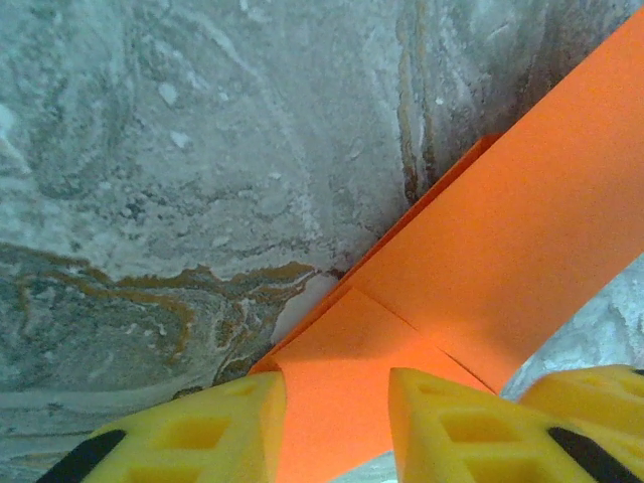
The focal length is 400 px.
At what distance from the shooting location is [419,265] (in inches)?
3.73

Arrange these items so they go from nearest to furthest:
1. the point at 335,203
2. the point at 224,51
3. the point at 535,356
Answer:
the point at 224,51, the point at 335,203, the point at 535,356

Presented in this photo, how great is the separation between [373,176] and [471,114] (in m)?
0.029

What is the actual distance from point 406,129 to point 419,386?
5.3 centimetres

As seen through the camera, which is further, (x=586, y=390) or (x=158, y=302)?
(x=586, y=390)

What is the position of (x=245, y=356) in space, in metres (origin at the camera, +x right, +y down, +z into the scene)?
(-0.018, 0.025, 0.084)

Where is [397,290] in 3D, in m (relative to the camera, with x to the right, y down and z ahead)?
(0.017, 0.012, 0.095)

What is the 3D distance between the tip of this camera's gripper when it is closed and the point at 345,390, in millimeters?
9

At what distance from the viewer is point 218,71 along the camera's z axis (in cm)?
6.1

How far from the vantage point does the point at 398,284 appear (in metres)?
0.095

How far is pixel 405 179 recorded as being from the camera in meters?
0.087

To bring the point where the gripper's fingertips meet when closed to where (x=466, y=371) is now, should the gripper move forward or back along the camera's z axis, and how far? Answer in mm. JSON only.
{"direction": "forward", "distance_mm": 27}

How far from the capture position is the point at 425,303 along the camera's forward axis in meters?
0.101

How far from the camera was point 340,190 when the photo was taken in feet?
0.263

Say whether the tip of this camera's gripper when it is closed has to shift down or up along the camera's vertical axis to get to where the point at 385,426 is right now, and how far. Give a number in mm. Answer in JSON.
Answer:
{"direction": "down", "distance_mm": 18}

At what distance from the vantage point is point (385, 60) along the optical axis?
74mm

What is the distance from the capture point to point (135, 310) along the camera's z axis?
69 millimetres

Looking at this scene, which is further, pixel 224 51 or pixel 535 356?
pixel 535 356

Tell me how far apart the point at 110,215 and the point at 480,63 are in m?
0.079

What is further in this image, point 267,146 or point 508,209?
point 508,209

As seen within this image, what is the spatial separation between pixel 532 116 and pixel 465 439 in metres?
0.070

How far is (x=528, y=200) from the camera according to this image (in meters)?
0.099

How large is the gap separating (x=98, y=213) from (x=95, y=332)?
0.070ft

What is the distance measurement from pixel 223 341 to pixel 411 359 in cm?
5.2

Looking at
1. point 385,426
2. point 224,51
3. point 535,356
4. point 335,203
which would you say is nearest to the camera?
point 224,51

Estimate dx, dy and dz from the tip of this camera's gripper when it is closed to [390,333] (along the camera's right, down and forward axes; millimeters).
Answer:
(15, -12, 6)

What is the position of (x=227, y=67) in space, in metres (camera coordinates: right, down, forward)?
(-0.015, -0.027, 0.061)
